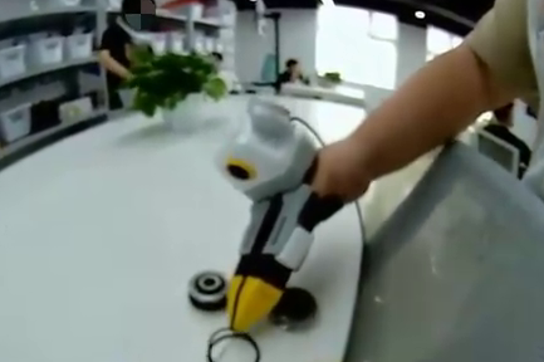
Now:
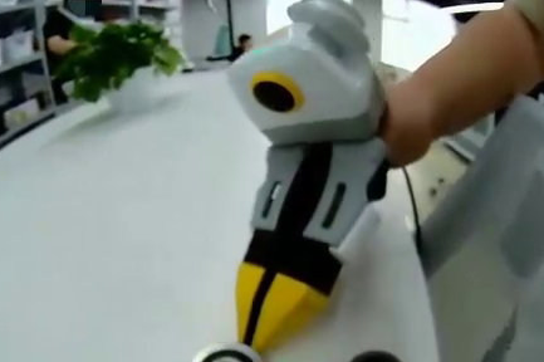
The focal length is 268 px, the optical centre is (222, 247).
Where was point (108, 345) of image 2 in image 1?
[153, 273]
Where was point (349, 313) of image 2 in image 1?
[296, 277]
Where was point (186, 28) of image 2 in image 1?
[238, 47]
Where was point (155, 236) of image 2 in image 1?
[190, 222]
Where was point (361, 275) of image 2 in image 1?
[312, 259]
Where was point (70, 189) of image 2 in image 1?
[131, 185]
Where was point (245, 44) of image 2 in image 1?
[292, 69]
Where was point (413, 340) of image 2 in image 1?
[337, 299]
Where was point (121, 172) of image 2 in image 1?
[170, 179]
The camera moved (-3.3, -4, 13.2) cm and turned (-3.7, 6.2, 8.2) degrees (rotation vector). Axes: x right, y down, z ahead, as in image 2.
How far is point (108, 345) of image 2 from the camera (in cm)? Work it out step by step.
In image 1: (153, 273)
Lens distortion: too large to triangulate
Estimated depth ≈ 15.6 cm
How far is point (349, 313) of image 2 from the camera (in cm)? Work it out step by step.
In image 1: (296, 277)
Lens distortion: too large to triangulate
Estimated depth ≈ 16.0 cm
